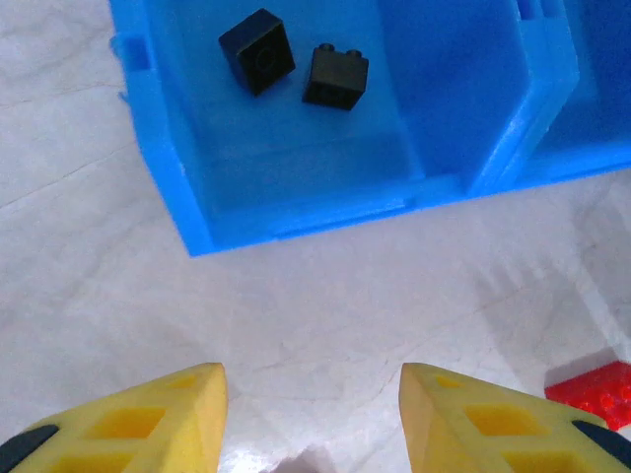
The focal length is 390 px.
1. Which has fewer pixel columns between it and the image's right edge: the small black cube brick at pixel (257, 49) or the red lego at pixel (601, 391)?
the red lego
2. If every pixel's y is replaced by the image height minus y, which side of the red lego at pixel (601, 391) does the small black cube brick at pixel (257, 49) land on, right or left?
left
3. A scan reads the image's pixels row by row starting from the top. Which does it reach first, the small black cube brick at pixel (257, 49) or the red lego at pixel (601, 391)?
the small black cube brick
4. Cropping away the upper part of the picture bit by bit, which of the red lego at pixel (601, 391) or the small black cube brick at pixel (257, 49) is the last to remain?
the red lego
